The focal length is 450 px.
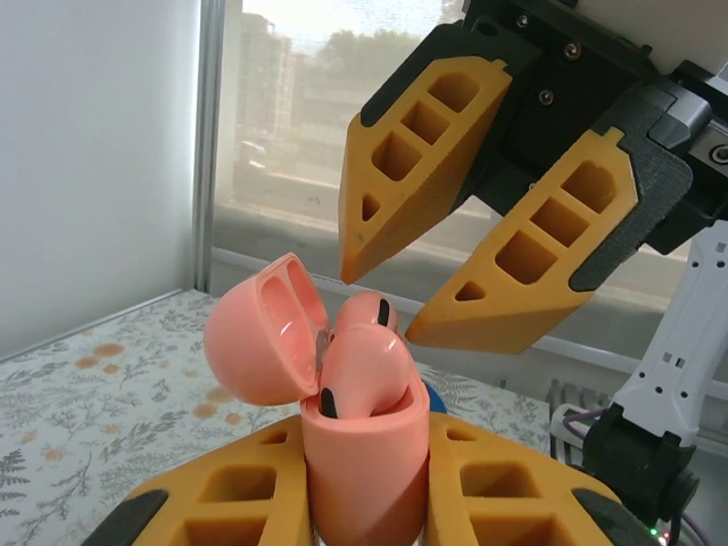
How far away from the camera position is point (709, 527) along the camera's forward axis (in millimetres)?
523

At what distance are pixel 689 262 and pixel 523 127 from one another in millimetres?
350

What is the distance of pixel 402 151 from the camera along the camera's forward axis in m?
0.11

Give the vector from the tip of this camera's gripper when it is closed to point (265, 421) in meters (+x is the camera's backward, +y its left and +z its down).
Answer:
(-0.470, 0.120, 0.152)

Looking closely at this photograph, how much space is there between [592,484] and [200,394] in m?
0.60

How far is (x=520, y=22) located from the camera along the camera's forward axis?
0.12 metres

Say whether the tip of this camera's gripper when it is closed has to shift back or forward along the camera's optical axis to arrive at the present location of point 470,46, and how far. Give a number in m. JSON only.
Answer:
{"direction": "forward", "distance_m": 0.025}

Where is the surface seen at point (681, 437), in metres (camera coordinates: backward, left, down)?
(-0.380, -0.277, 0.141)

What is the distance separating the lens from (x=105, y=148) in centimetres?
71.8

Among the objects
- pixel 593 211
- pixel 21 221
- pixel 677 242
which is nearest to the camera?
pixel 593 211

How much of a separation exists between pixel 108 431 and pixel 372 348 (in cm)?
54.6

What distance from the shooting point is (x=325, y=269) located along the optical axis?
3.039ft

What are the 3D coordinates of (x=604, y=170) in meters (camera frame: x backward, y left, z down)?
(-0.102, -0.056, -0.024)

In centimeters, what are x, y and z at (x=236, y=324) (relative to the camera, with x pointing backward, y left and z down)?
(-6.6, 1.8, 0.8)

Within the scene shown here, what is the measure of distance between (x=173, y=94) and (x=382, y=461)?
895 millimetres

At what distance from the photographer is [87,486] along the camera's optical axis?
0.43m

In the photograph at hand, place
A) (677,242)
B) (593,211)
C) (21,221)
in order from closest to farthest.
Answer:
1. (593,211)
2. (677,242)
3. (21,221)

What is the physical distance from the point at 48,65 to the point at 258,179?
39.7cm

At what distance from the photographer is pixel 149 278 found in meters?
0.88

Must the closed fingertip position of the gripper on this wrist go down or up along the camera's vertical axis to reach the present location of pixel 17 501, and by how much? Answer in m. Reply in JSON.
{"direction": "down", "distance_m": 0.174}

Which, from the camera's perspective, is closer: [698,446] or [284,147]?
[698,446]

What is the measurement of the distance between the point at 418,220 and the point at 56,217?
72.8 cm

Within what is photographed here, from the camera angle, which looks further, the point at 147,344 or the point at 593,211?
the point at 147,344

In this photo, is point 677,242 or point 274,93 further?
point 274,93

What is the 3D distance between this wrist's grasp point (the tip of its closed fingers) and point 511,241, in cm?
5.5

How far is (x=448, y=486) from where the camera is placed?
6.7cm

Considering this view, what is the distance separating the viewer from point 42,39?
591 mm
